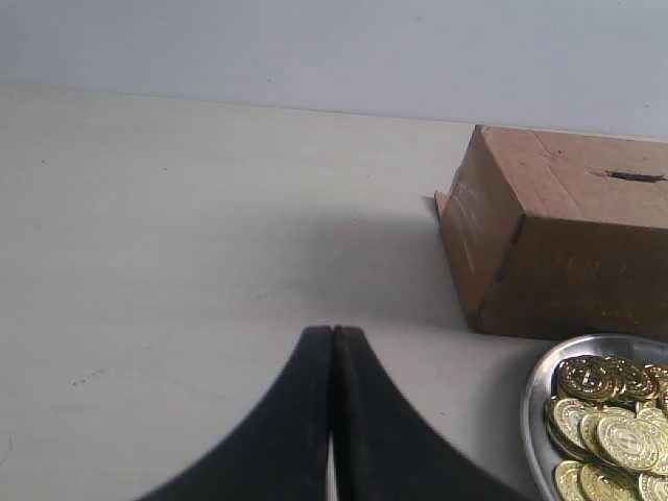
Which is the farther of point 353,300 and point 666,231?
point 353,300

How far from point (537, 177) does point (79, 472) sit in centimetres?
32.2

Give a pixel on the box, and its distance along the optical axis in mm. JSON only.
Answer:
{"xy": [564, 252], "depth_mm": 323}

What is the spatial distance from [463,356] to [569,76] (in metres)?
0.46

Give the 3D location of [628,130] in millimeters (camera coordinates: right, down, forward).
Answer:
(398, -130, 697)

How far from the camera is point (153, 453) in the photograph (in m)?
0.28

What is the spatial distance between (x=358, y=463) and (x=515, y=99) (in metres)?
0.67

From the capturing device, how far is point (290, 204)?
1.573 ft

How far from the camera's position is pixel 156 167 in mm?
508

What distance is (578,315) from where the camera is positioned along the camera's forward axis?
1.169ft

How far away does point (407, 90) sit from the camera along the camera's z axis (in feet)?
2.14

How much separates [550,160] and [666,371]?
164 millimetres

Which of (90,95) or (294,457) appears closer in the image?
(294,457)

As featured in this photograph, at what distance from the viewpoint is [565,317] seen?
0.36 metres

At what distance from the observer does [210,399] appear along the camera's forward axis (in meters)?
0.30

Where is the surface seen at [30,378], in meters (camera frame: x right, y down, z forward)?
(-0.176, 0.088, 0.304)

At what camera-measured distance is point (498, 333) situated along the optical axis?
1.213ft
